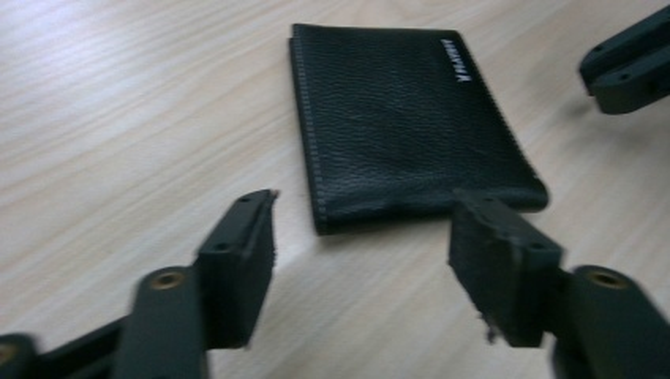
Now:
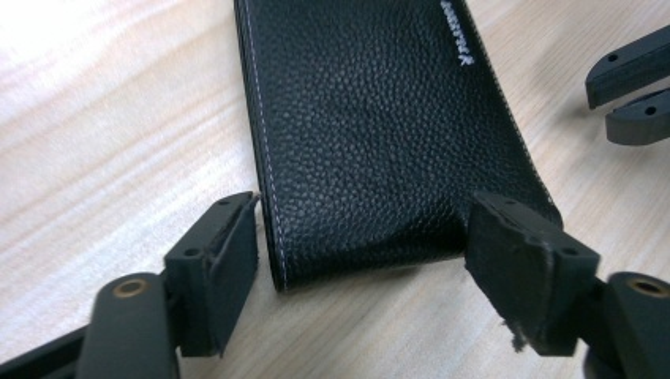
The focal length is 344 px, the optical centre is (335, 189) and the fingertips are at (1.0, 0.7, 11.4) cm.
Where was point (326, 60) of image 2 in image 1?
[354, 79]
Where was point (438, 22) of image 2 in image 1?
[440, 53]
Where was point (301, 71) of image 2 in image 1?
[336, 86]
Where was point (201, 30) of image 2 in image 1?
[265, 67]
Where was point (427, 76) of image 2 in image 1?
[431, 89]
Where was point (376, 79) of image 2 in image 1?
[392, 91]
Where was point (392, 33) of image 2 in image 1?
[404, 61]
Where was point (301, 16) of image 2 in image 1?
[336, 51]
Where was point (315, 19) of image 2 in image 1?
[346, 53]
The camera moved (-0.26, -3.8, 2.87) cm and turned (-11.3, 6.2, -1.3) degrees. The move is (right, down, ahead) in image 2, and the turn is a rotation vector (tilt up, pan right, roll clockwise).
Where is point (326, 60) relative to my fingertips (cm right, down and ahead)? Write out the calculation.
Match in image 1: (354, 79)
Lens distortion: small
With the camera's turn undone = (354, 79) rotated by (11.3, -6.2, 1.3) degrees = (320, -2)
Disparity in y = -2 - 60 = -62 px
Pixels from centre = -2 - 189 = -191 px
Depth = (focal length * move down - pixels from centre * move ahead) / disparity = (344 * (-3.8) - (-191) * 2.87) / (-62) = (-1307.2 - (-548.17)) / (-62) = -759.03 / (-62) = 12.2 cm
Right of the camera = (x - centre x) * depth / focal length = (326 - 335) * 12.2 / 344 = -0.3 cm
Down from the camera = (y - centre y) * depth / focal length = (60 - 189) * 12.2 / 344 = -4.6 cm
Offset = (right, down, depth) - fingertips = (-0.3, -4.6, 12.2) - (1.0, 0.7, 11.4) = (-1.3, -5.3, 0.8) cm
Between the fingers? no
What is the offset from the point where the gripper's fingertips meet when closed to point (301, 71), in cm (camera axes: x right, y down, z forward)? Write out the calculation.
Match in image 1: (336, 86)
Lens distortion: small
With the camera's turn undone = (336, 86) rotated by (11.3, -6.2, 1.3) degrees = (300, 5)
Disparity in y = 5 - 71 = -66 px
Pixels from centre = 5 - 189 = -184 px
Depth = (focal length * move down - pixels from centre * move ahead) / disparity = (344 * (-3.8) - (-184) * 2.87) / (-66) = (-1307.2 - (-528.08)) / (-66) = -779.12 / (-66) = 11.8 cm
Right of the camera = (x - centre x) * depth / focal length = (301 - 335) * 11.8 / 344 = -1.2 cm
Down from the camera = (y - centre y) * depth / focal length = (71 - 189) * 11.8 / 344 = -4.0 cm
Offset = (right, down, depth) - fingertips = (-1.2, -4.0, 11.8) - (1.0, 0.7, 11.4) = (-2.2, -4.7, 0.4) cm
Between the fingers? no
